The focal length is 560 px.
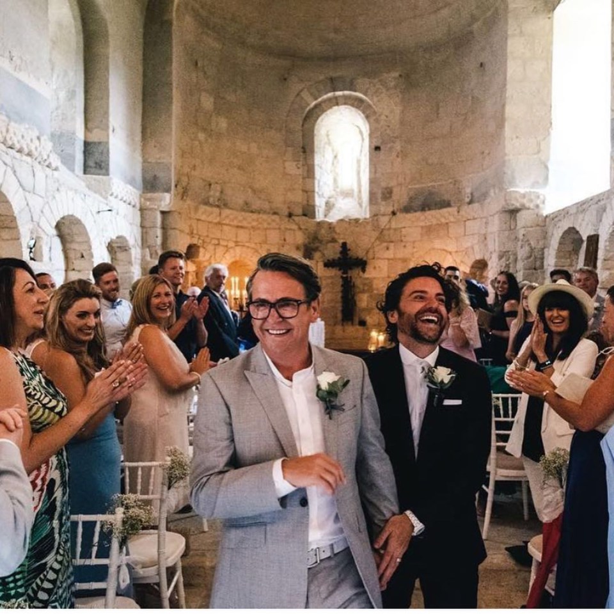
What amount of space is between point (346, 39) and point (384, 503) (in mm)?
10989

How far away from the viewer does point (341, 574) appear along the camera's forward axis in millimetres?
1496

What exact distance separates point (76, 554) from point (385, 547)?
1010 millimetres

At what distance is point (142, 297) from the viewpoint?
9.67 ft

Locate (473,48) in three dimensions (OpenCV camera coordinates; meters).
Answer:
(2.89, -4.49, 9.80)

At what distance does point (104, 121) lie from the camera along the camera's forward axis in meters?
7.69

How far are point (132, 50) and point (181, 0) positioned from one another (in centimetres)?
141

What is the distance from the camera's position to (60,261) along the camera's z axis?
22.4ft

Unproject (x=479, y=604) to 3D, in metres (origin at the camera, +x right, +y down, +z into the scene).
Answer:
(0.86, 1.48, 2.80)

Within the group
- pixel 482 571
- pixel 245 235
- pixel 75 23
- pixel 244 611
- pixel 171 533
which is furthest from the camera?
pixel 245 235

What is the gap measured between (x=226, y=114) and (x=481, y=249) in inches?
207

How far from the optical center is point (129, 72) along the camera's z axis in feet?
27.5

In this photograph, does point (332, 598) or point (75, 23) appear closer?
point (332, 598)

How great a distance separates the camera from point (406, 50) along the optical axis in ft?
35.9

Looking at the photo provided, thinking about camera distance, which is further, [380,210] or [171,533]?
[380,210]

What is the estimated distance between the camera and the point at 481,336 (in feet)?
19.3

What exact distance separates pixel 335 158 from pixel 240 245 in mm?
2995

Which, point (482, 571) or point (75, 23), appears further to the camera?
point (75, 23)

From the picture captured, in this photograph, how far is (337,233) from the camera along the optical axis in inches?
442

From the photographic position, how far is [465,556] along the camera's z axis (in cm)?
192

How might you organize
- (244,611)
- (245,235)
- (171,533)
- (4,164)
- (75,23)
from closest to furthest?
(244,611) < (171,533) < (4,164) < (75,23) < (245,235)

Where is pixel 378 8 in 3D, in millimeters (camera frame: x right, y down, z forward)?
(1331, -5569, 10531)

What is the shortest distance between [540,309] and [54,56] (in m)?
7.10
